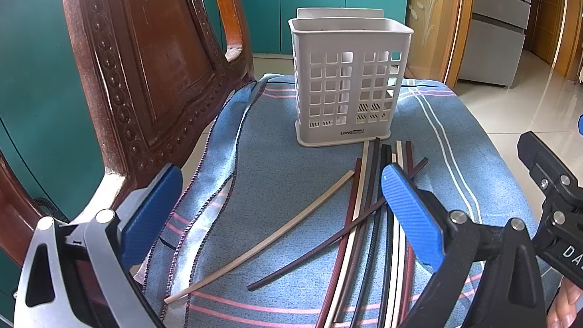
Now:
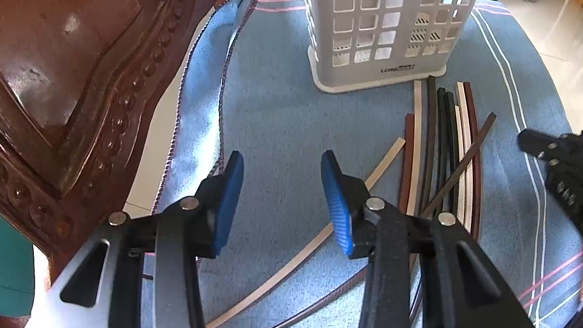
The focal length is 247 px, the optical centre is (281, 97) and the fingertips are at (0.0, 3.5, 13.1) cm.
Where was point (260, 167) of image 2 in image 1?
[259, 180]
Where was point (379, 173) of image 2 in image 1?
[335, 188]
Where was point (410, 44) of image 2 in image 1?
[358, 113]
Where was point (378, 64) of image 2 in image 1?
[338, 128]
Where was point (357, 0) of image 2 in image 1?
[323, 86]
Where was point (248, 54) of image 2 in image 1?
[257, 119]
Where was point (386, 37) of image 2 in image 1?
[342, 109]
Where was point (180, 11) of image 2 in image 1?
[221, 82]
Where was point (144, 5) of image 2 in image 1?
[205, 72]
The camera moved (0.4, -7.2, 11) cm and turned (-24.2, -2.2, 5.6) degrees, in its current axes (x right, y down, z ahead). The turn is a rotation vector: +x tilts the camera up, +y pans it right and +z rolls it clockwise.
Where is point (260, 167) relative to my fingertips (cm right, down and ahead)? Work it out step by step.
In image 1: (259, 180)
Lens distortion: small
Without the rotation = (259, 180) rotated by (24.2, 2.2, -5.6) degrees = (272, 74)
Disparity in y = 74 − 167 = -93 px
Pixels from centre = 74 − 97 = -23 px
Depth = (focal length × move down − pixels from centre × move ahead) ÷ disparity = (247 × (-7.2) − (-23) × 11) ÷ (-93) = (-1778.4 − (-253)) ÷ (-93) = -1525.4 ÷ (-93) = 16.4 cm
Right of the camera ≈ -1.4 cm
Down from the camera ≈ 4.9 cm
From the fingertips = (right, down, depth) − fingertips = (-1.4, 4.9, 16.4) − (0.0, 3.5, 13.1) = (-1.4, 1.4, 3.3) cm
Would the fingertips close on that exact spot? no
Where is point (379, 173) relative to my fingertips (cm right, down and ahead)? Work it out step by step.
In image 1: (335, 188)
Lens distortion: small
Without the rotation = (335, 188) rotated by (24.2, 2.2, -5.6) degrees = (345, 74)
Disparity in y = 74 − 173 = -99 px
Pixels from centre = 74 − 97 = -23 px
Depth = (focal length × move down − pixels from centre × move ahead) ÷ disparity = (247 × (-7.2) − (-23) × 11) ÷ (-99) = (-1778.4 − (-253)) ÷ (-99) = -1525.4 ÷ (-99) = 15.4 cm
Right of the camera ≈ 6.8 cm
Down from the camera ≈ 5.2 cm
From the fingertips = (right, down, depth) − fingertips = (6.8, 5.2, 15.4) − (0.0, 3.5, 13.1) = (6.8, 1.7, 2.3) cm
Would the fingertips close on that exact spot? no
